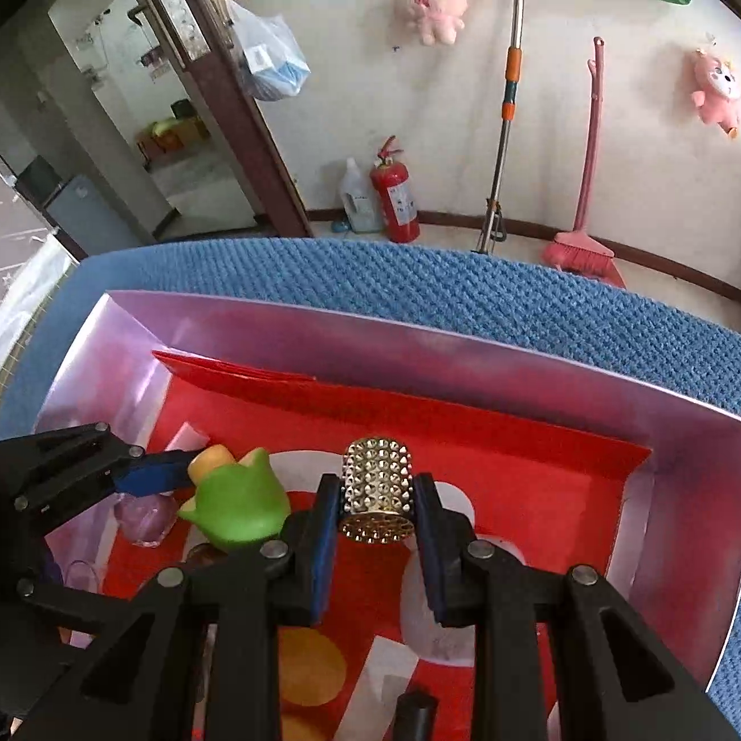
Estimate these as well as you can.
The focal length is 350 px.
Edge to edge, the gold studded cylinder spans 0.022 m.
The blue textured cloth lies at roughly 0.174 m from the camera.
